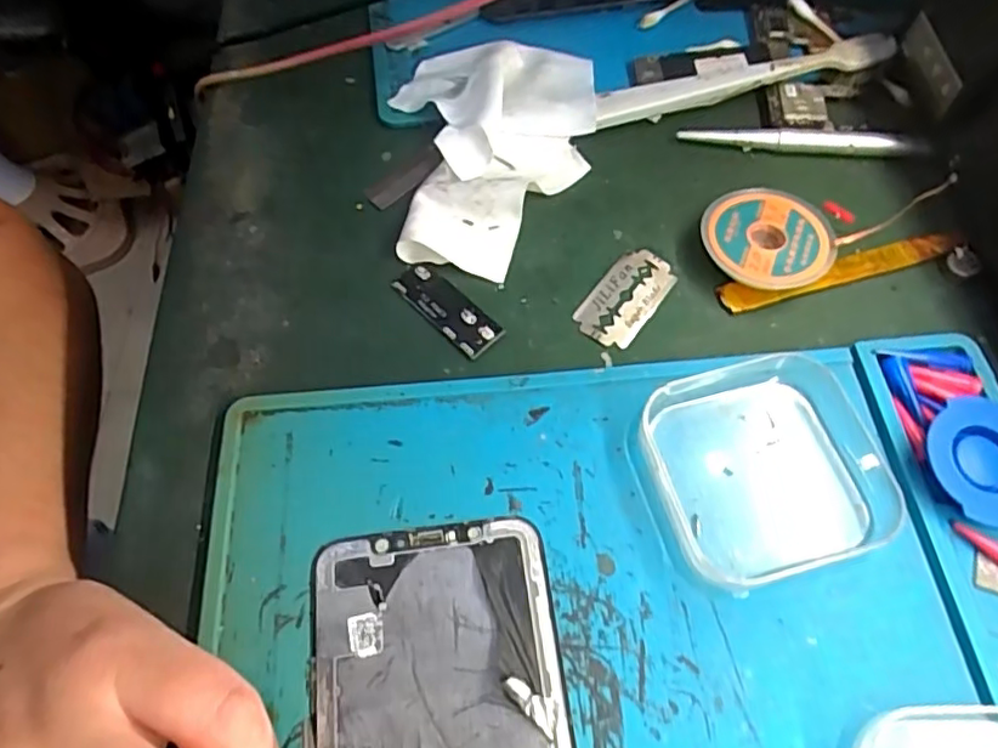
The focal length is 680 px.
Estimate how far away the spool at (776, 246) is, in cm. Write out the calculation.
Opposite edges: (700, 238), (835, 238)
Real size ≈ 4.8 cm
Size in pixels = 835 − 700 = 135 px
Distance = focal length × real size / size in pixels = 680 × 4.8 / 135 = 24.2 cm
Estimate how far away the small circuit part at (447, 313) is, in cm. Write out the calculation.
Opposite edges: (403, 271), (489, 348)
Real size ≈ 4.0 cm
Size in pixels = √((489 − 403)² + (348 − 271)²) = 115 px
Distance = focal length × real size / size in pixels = 680 × 4.0 / 115 = 23.7 cm
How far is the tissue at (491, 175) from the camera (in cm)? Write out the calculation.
Opposite edges: (498, 41), (498, 284)
Real size ≈ 9.4 cm
Size in pixels = 284 − 41 = 243 px
Distance = focal length × real size / size in pixels = 680 × 9.4 / 243 = 26.3 cm
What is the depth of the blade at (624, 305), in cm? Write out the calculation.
Opposite edges: (658, 256), (592, 339)
Real size ≈ 3.8 cm
Size in pixels = √((658 − 592)² + (339 − 256)²) = 106 px
Distance = focal length × real size / size in pixels = 680 × 3.8 / 106 = 24.4 cm
